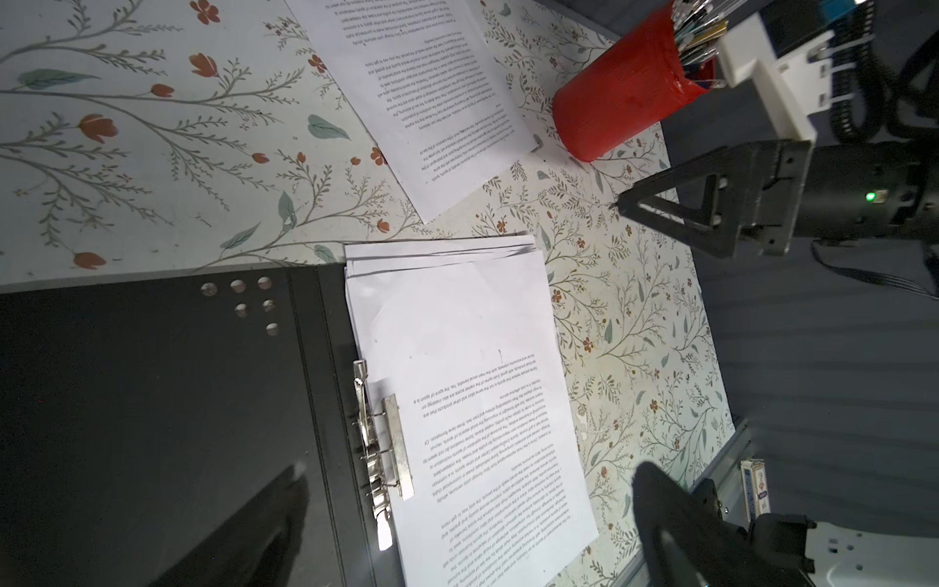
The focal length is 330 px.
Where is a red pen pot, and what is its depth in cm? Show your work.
Location: (631, 88)
Opposite edges: (604, 52), (648, 126)
Size in pixels = √((648 − 604)² + (126 − 52)²) = 86 px
Actual size ≈ 9.7 cm
Distance = focal length × actual size / size in pixels = 330 × 9.7 / 86 = 37.2 cm
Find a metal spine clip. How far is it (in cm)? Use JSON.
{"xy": [373, 451], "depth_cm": 24.5}
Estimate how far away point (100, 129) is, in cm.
19.3
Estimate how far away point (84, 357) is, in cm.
17.2
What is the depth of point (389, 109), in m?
0.30
